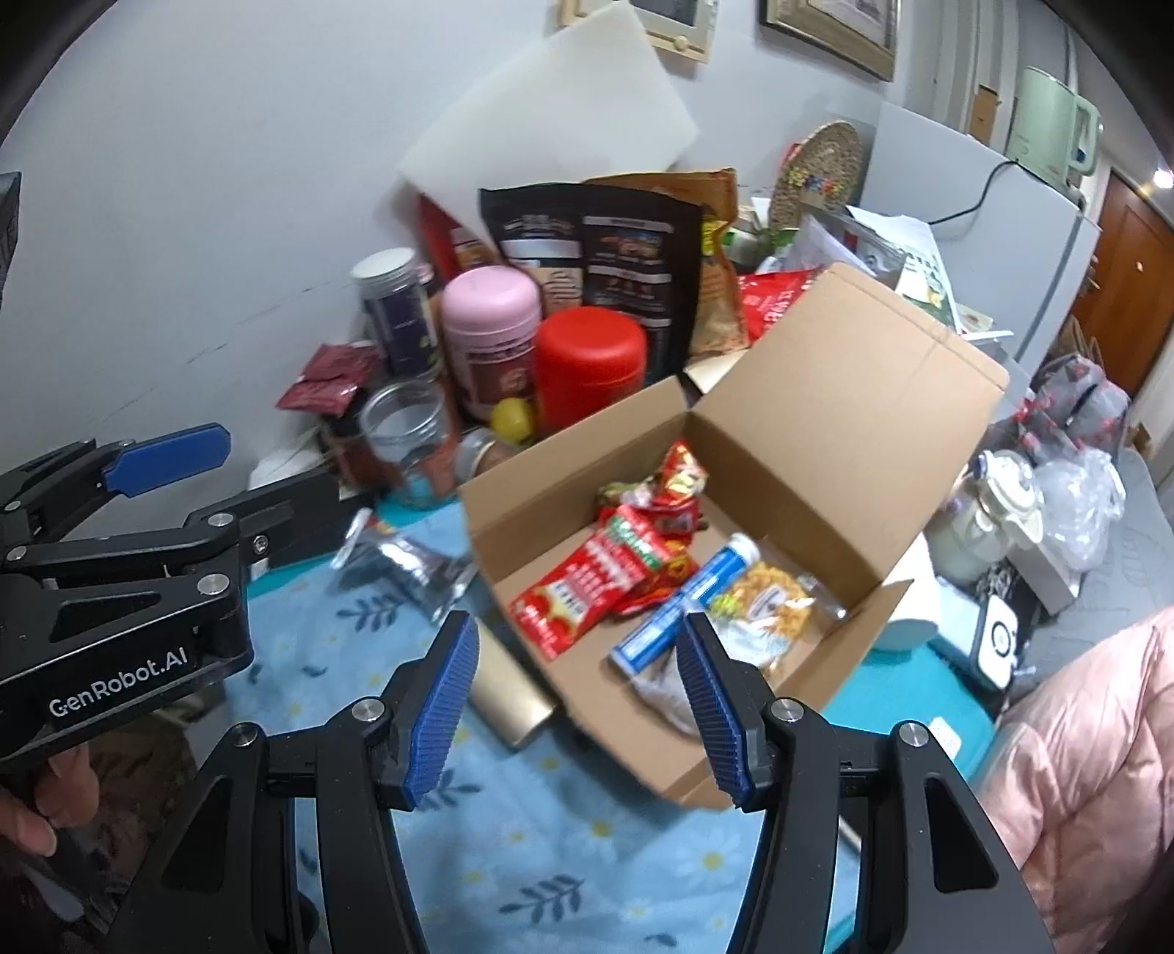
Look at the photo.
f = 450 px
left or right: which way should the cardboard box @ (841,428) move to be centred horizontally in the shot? Left
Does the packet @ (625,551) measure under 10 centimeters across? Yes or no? Yes
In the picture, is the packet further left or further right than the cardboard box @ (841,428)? Left
